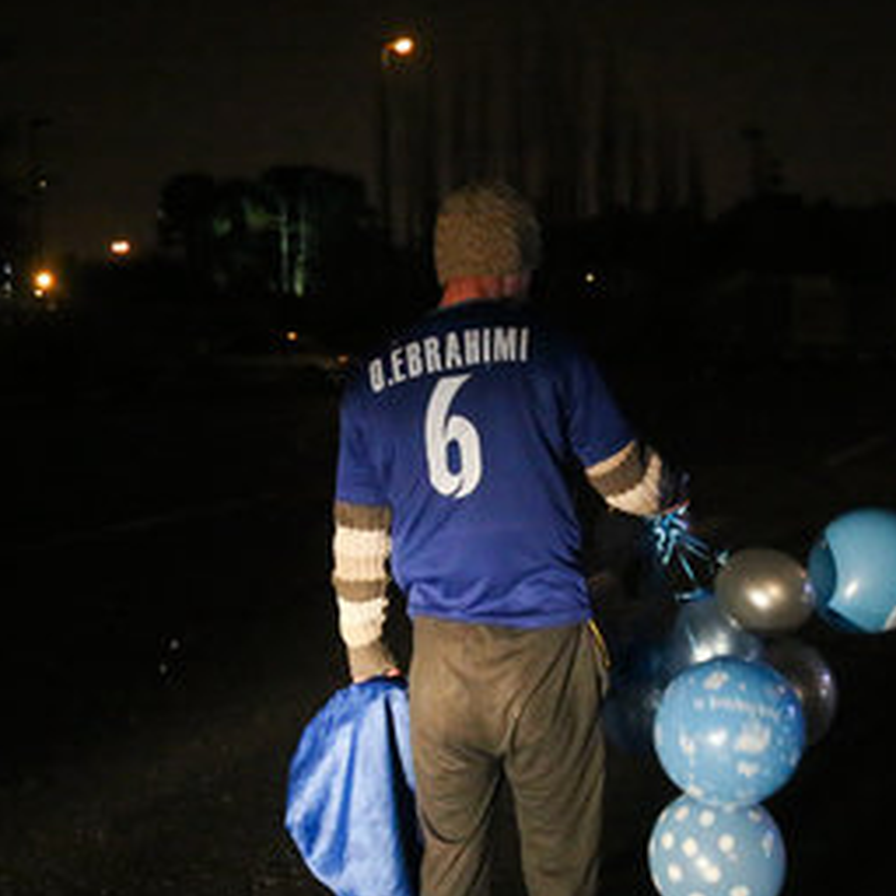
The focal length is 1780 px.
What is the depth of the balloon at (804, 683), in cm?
495.7
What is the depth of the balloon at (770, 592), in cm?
469.5
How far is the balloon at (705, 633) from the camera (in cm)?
479.3
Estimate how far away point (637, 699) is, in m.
4.77
